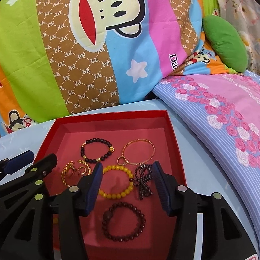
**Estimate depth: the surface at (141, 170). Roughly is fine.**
It's about 19 centimeters away.

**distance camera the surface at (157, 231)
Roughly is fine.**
Roughly 12 centimeters from the viewpoint.

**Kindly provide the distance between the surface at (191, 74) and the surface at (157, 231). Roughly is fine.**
I'd say 44 centimeters.

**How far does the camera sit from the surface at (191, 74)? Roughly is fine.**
Roughly 36 centimeters.

